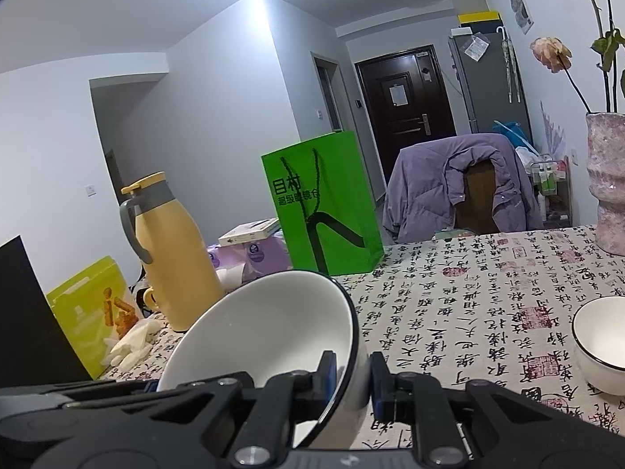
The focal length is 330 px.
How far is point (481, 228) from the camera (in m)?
1.17
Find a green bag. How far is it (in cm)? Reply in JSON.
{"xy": [322, 196], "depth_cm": 61.5}
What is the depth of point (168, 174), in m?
3.31
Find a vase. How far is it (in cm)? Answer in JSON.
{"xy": [620, 173], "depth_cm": 37.3}
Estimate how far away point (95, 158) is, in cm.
210.3
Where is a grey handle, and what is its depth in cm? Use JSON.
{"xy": [129, 226], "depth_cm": 49.4}
